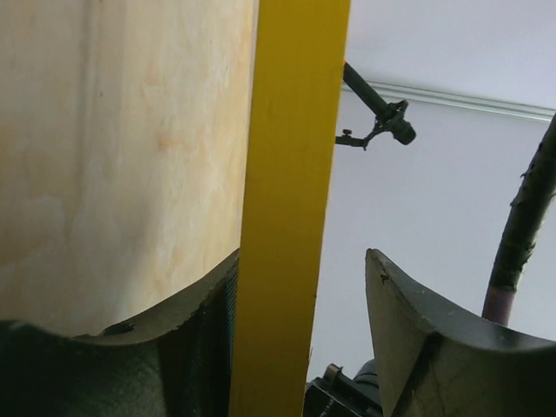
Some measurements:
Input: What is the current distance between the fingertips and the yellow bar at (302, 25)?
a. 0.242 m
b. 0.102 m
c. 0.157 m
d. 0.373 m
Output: b. 0.102 m
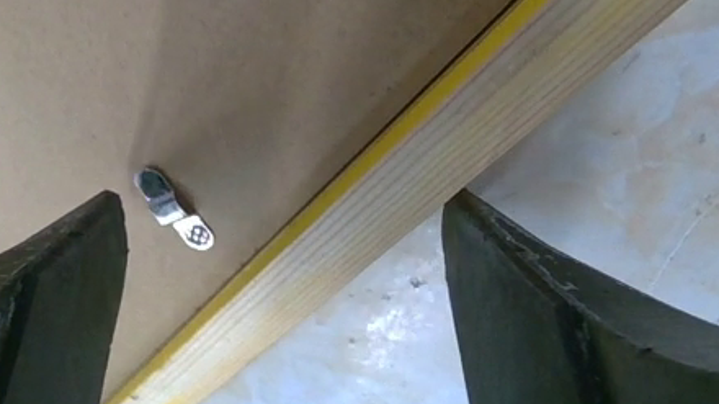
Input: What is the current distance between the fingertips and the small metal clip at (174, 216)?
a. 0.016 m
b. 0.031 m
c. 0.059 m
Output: b. 0.031 m
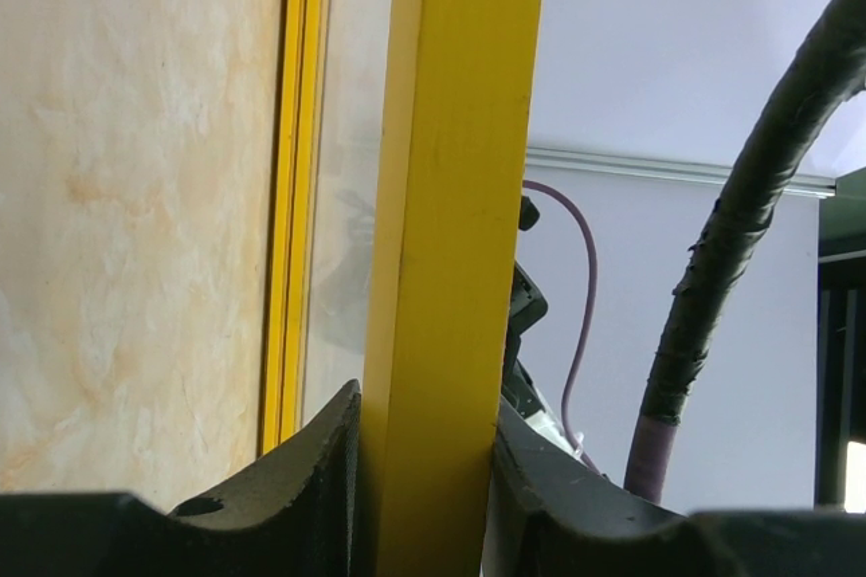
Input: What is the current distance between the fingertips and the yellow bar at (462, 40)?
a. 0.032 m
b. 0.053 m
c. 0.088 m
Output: c. 0.088 m
